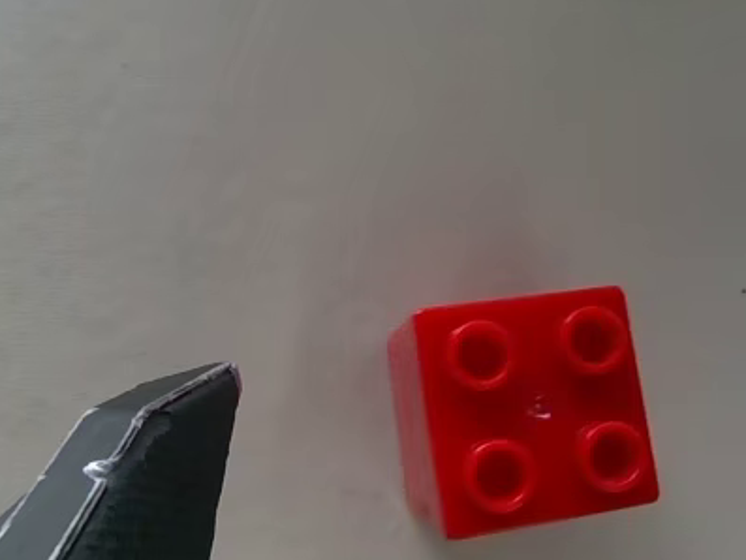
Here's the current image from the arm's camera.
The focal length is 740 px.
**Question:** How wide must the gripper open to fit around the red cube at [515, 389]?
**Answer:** approx. 3.7 centimeters

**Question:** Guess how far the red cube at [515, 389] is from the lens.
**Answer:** approx. 10.4 centimeters

